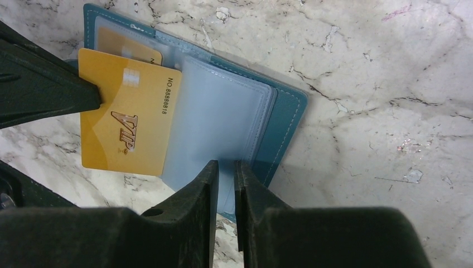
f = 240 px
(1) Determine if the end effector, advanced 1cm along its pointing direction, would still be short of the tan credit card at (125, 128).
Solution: Yep.
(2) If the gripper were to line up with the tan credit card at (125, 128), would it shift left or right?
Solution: Left.
